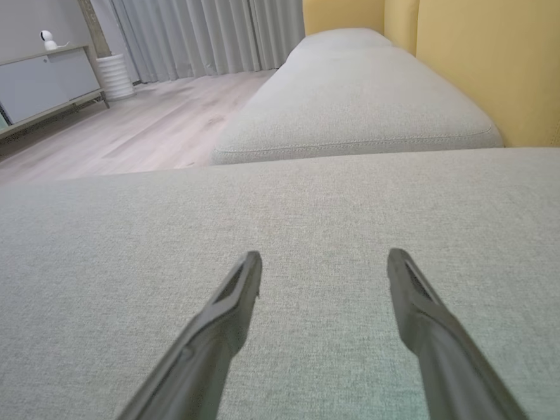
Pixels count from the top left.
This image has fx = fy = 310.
<question>Between the spot at x=50, y=15 and the spot at x=429, y=64, which is nearer the lens? Use a full sentence.</question>
<answer>From the camera's viewpoint, the closer of the spot at x=429, y=64 and the spot at x=50, y=15 is the spot at x=429, y=64.</answer>
<question>Find the real distance, not the image one, between the spot at x=477, y=280 and the spot at x=429, y=64. Use a full sentence.</question>
<answer>distance from the spot at x=477, y=280 to the spot at x=429, y=64 is roughly 113.8 cm</answer>
<question>Of the spot at x=477, y=280 and the spot at x=448, y=145, which lies nearer to the camera? Use a full sentence.</question>
<answer>Comparing the spot at x=477, y=280 and the spot at x=448, y=145, the smaller distance from the camera belongs to the spot at x=477, y=280.</answer>
<question>How far away from the viewer does the spot at x=32, y=142 sit? Use a full sentence.</question>
<answer>The spot at x=32, y=142 appears at a camera distance of 227.9 cm.</answer>
<question>What distance separates the spot at x=130, y=98 from the camera? Tell me briefly.</question>
<answer>The depth of the spot at x=130, y=98 is 312.9 cm.</answer>
<question>what depth is the spot at x=7, y=402 at
Use a full sentence.</question>
<answer>Looking through the camera, the spot at x=7, y=402 is about 17.5 cm away.</answer>
<question>Please estimate how far the spot at x=32, y=142 lies from the spot at x=7, y=402. Use a full sentence.</question>
<answer>In the real scene, the spot at x=32, y=142 and the spot at x=7, y=402 are separated by 263.2 cm, point to point.</answer>
<question>The spot at x=130, y=98 from the spot at x=50, y=15, distance? Use a full sentence.</question>
<answer>The 3D distance between the spot at x=130, y=98 and the spot at x=50, y=15 comes to 79.0 cm.</answer>
